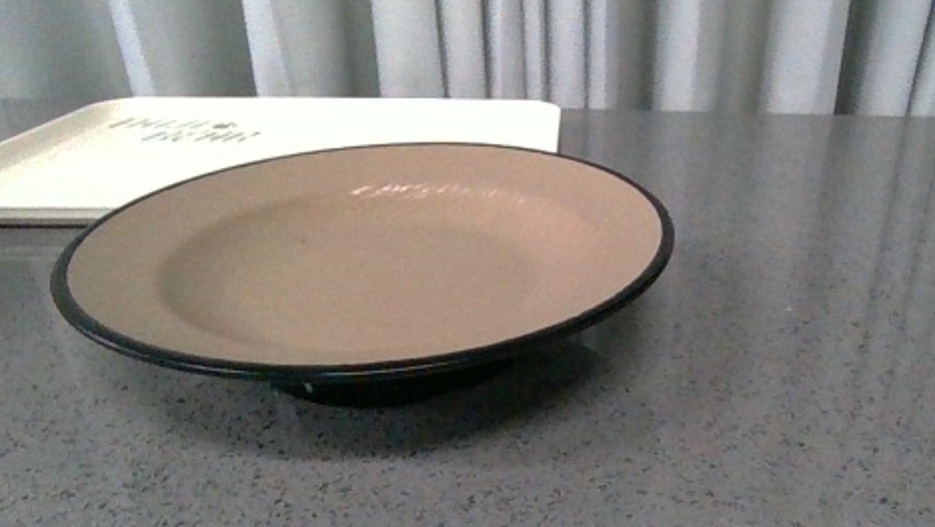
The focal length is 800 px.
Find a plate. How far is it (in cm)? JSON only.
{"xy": [299, 273], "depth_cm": 34.2}
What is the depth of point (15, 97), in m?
0.73
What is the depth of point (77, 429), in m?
0.27
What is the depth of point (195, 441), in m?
0.27
